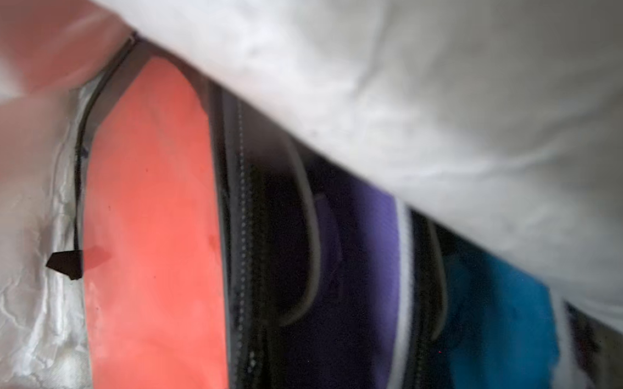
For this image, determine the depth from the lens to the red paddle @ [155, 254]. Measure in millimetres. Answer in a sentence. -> The camera sees the red paddle @ [155, 254] at a depth of 133 mm.
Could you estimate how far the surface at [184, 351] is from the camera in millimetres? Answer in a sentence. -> The camera sees the surface at [184, 351] at a depth of 120 mm.
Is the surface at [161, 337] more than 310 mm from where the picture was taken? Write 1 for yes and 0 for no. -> 0
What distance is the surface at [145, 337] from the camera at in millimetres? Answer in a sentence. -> The distance between the lens and the surface at [145, 337] is 139 mm.
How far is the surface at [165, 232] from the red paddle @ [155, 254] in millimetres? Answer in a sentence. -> The distance separating the surface at [165, 232] and the red paddle @ [155, 254] is roughly 11 mm.
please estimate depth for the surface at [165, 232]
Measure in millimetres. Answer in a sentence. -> Along the camera's viewing axis, the surface at [165, 232] is 129 mm out.
